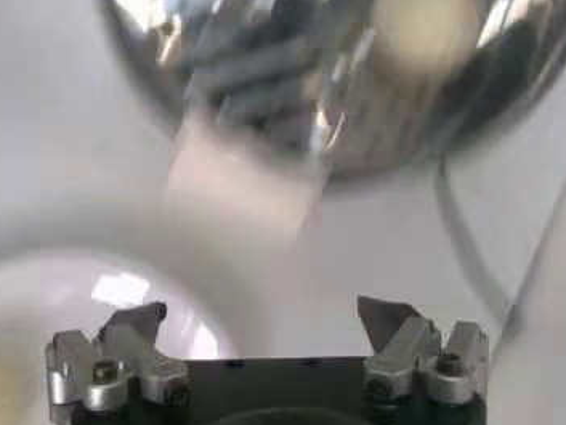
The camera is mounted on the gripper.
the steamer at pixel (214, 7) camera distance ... 343 mm
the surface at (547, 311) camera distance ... 564 mm
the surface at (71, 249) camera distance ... 455 mm
